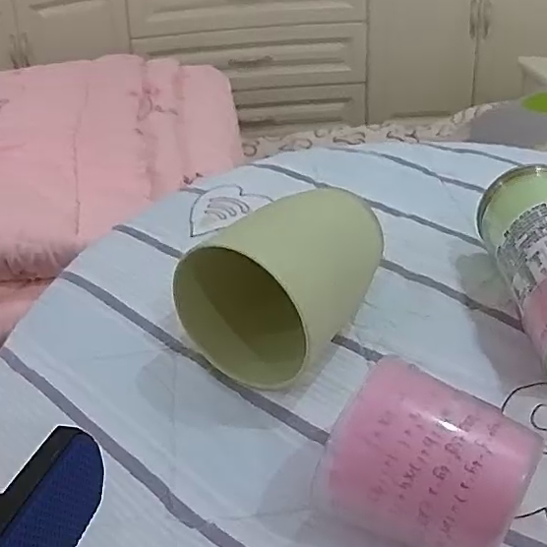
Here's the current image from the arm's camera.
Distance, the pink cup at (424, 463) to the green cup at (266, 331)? around 0.149 meters
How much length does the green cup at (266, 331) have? around 0.115 meters
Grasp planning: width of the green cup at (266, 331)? around 0.070 meters
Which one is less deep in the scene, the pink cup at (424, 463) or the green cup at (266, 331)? the pink cup
